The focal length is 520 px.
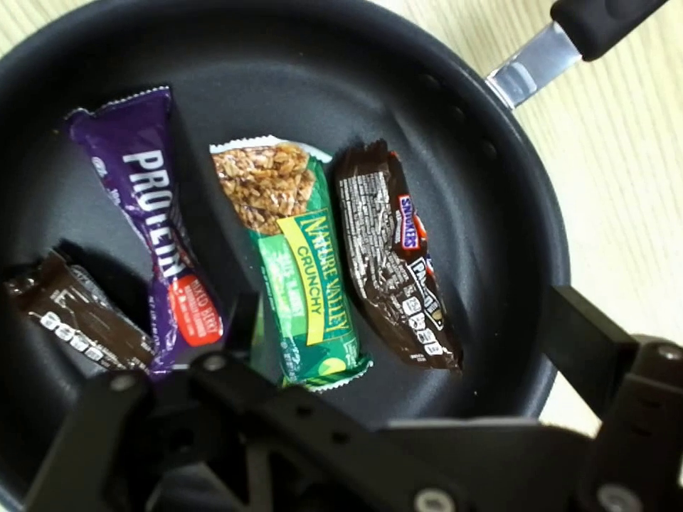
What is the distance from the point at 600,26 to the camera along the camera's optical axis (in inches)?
7.42

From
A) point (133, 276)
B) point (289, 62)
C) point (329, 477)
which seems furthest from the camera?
point (133, 276)

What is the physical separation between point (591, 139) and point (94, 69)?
0.245 m

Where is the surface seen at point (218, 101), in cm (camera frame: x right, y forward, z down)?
(-5.9, 24.3, -7.4)

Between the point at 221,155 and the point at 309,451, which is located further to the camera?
the point at 221,155

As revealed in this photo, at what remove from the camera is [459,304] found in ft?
0.930

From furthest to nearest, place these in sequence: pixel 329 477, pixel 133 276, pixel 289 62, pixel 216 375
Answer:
pixel 133 276, pixel 289 62, pixel 216 375, pixel 329 477

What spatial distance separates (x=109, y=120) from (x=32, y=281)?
0.088 metres

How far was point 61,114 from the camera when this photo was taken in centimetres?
22.3

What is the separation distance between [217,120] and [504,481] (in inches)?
8.24

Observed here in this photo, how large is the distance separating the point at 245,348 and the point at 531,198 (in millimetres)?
153

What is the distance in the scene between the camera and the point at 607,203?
29.2 cm

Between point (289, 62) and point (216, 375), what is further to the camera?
point (289, 62)

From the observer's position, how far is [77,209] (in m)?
0.250

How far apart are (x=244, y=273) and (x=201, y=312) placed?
4.0cm

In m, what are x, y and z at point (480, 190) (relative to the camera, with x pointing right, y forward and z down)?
(0.066, 0.253, -0.031)

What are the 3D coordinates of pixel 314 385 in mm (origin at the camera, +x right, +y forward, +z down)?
(-14, 271, 67)

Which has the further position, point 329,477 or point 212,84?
point 212,84

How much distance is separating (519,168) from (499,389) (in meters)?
0.116

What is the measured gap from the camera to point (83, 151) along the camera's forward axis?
0.789ft

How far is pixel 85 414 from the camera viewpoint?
93mm

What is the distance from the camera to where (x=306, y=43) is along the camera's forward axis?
0.741 ft

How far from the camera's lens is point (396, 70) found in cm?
22.4
